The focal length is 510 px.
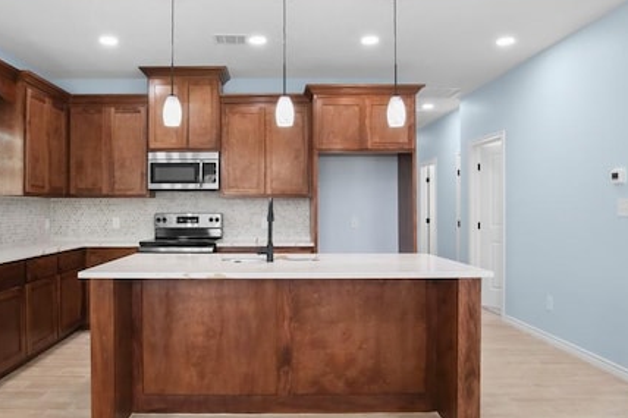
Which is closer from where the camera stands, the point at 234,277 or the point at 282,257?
the point at 234,277

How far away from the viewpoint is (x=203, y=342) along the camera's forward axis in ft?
9.60

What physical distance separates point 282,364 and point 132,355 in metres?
0.87

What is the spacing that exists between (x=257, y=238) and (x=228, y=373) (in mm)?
2482

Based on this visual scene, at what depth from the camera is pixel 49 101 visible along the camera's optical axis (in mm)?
4698

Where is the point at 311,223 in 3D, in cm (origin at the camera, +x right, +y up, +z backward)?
(-3, -15, -517)

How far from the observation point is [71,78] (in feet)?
17.7

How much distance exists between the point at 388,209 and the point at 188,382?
3.27m

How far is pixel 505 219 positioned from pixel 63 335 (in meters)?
4.51

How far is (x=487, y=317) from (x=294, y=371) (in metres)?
3.48

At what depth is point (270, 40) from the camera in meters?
4.26

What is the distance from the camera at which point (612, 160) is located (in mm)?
3907

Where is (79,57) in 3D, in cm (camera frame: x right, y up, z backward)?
(-221, 143, -463)

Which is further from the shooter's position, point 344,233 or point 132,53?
point 344,233

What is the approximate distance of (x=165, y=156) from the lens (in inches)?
200

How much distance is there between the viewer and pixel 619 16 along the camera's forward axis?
12.5ft

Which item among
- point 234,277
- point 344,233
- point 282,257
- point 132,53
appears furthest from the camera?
point 344,233

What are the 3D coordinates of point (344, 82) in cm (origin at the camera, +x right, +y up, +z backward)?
(32, 140, -568)

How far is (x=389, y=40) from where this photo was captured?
4.32 metres

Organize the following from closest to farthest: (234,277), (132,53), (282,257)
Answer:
1. (234,277)
2. (282,257)
3. (132,53)

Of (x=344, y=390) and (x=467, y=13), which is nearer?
(x=344, y=390)

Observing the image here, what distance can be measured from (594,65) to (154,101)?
3.85 m

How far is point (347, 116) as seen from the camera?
198 inches
